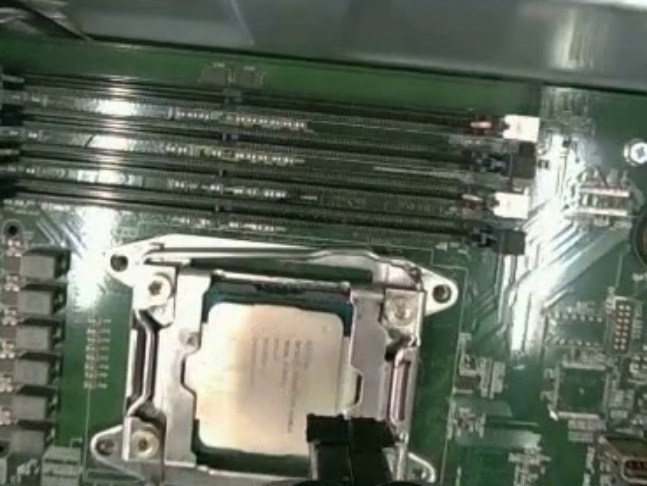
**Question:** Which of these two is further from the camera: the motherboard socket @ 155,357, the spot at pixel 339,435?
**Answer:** the motherboard socket @ 155,357

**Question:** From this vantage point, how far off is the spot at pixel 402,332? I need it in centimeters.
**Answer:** roughly 20.6 cm

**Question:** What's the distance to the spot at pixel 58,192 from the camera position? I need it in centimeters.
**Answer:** roughly 20.0 cm

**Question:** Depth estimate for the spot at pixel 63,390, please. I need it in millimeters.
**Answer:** roughly 210 mm

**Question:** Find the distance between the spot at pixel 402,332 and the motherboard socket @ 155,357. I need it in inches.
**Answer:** roughly 2.8 in

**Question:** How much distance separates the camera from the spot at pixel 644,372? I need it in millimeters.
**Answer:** roughly 216 mm

